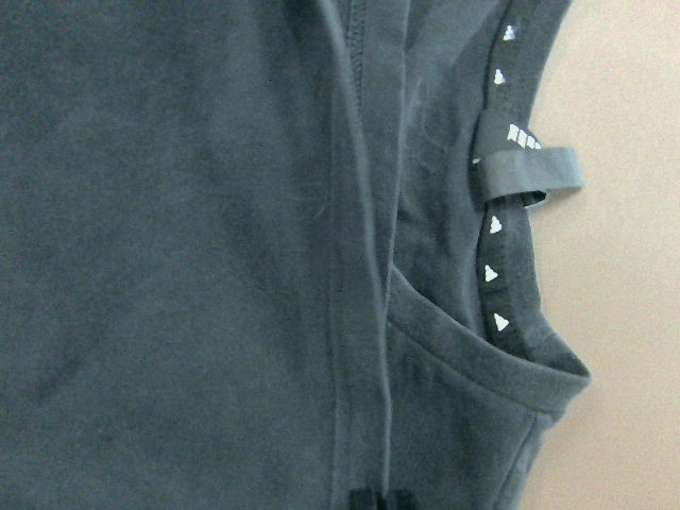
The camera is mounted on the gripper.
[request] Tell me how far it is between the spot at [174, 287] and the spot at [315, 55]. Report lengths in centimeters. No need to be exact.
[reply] Close to 9 centimeters.
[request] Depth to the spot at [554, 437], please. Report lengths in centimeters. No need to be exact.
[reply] 20 centimeters from the camera.
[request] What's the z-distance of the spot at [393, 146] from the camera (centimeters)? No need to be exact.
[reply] I'd say 17 centimeters.
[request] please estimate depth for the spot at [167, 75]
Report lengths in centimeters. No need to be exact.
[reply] Looks like 16 centimeters.
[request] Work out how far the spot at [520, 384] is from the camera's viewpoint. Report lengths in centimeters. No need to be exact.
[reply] Maybe 17 centimeters.
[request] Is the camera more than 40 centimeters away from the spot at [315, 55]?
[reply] nope
